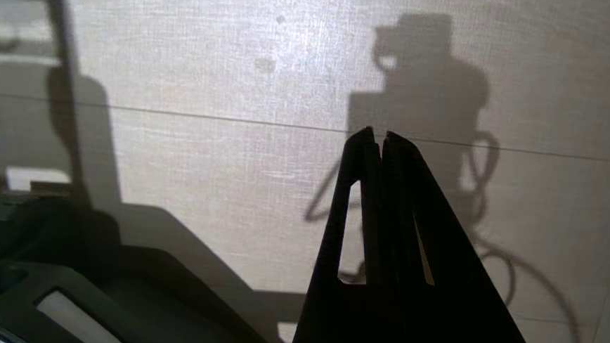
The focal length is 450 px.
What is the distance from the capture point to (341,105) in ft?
1.544

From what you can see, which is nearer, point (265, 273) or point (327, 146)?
point (327, 146)

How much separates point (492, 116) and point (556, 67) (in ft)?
0.259

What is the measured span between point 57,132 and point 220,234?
0.205 metres

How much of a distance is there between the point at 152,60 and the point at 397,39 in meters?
0.252

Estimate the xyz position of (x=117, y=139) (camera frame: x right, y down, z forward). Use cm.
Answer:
(-20.0, -3.5, 50.7)

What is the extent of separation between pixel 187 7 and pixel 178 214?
222 mm

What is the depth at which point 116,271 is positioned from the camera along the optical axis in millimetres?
554

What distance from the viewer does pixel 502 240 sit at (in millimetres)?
491

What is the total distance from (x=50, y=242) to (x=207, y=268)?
161mm

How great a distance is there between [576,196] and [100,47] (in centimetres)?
52.9

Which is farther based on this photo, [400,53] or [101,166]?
[101,166]

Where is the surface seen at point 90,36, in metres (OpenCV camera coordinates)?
(-0.218, -0.139, 0.478)

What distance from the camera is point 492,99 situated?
0.451m

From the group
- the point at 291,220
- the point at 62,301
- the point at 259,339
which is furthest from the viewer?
the point at 259,339

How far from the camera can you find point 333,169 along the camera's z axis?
49.3 centimetres

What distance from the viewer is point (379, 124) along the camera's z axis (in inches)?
18.57

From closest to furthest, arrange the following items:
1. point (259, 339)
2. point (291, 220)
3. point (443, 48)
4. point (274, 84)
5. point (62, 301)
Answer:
point (62, 301) → point (443, 48) → point (274, 84) → point (291, 220) → point (259, 339)

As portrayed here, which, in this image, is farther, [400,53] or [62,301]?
[400,53]

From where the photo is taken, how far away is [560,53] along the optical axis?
43.1 centimetres

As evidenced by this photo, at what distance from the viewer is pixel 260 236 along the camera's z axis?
522 mm

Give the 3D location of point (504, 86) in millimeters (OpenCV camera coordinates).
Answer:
(205, -88, 446)

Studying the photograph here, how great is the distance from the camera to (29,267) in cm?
35.2
